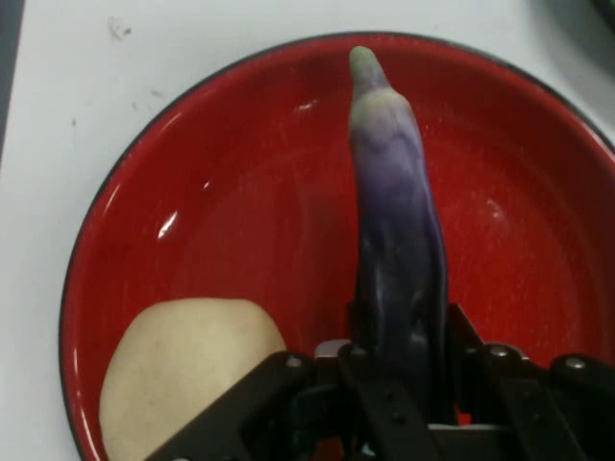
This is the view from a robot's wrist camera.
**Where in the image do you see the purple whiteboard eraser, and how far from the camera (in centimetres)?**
There isn't a purple whiteboard eraser in this view.

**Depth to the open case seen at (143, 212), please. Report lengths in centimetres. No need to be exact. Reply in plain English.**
I can't spot any open case.

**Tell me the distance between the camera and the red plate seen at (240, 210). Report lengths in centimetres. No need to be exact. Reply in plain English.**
Looks like 27 cm.

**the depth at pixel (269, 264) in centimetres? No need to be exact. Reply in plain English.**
It's 26 cm away.

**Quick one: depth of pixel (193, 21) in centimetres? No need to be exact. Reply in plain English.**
Depth: 30 cm.

